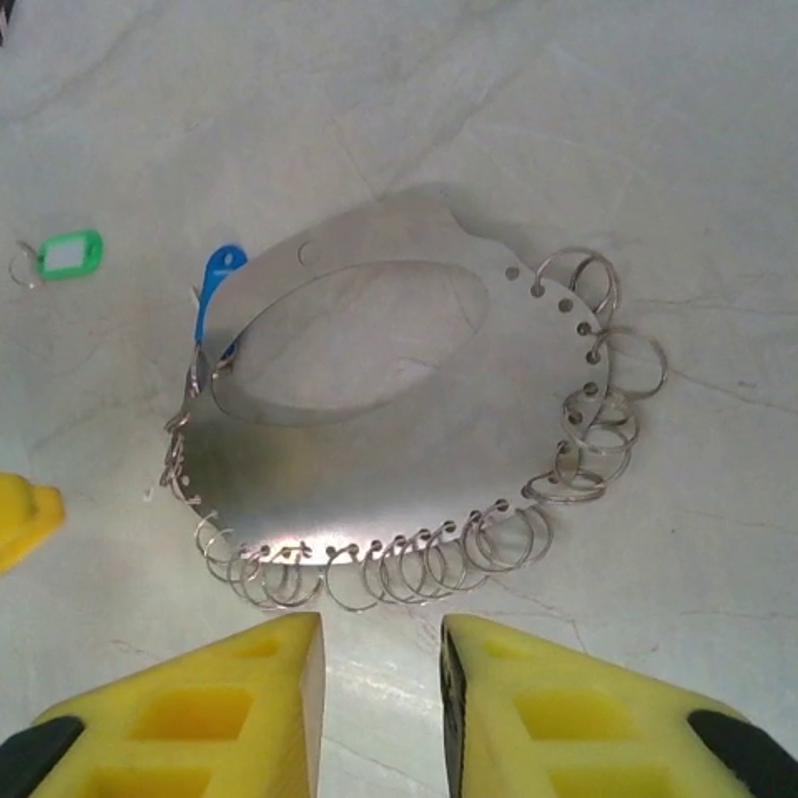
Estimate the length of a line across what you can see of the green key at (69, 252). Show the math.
Real size ≈ 2.3 cm
Opposite edges: (67, 233), (73, 276)
Apparent size = sqrt((73 - 67)^2 + (276 - 233)^2) = 43 px
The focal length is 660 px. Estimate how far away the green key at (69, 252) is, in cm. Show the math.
Depth = focal length * real size / apparent size = 660 * 2.3 / 43 = 35.3 cm
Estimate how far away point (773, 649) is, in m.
0.171
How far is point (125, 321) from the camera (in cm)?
31.1
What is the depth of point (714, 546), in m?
0.180
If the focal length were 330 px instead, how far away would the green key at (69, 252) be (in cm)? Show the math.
Depth = focal length * real size / apparent size = 330 * 2.3 / 43 = 17.7 cm
